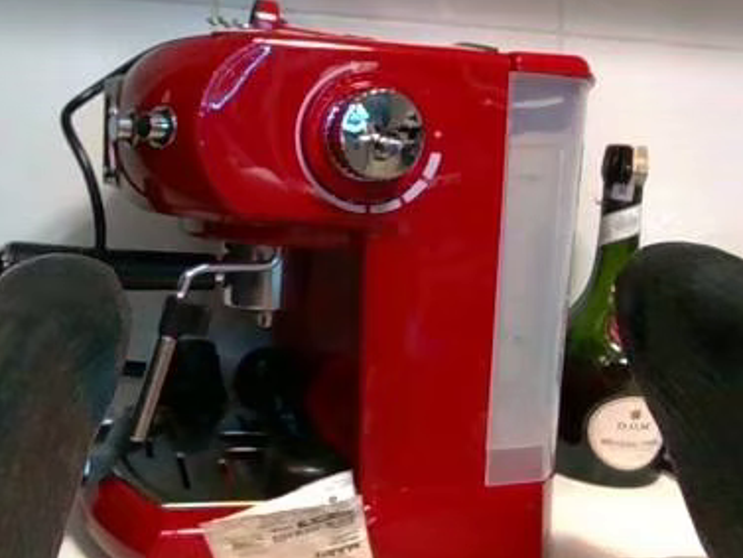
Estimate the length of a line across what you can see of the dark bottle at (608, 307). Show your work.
Physical size: about 23.7 cm
Edges: (608, 146), (608, 484)
Size in pixels = 484 - 146 = 338 px
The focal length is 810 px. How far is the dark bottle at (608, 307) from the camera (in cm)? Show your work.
Depth = focal length * physical size / size in pixels = 810 * 23.7 / 338 = 56.8 cm
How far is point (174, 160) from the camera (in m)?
0.396
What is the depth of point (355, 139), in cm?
38.5
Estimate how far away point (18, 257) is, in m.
0.443
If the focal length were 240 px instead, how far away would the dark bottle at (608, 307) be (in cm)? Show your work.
Depth = focal length * physical size / size in pixels = 240 * 23.7 / 338 = 16.8 cm
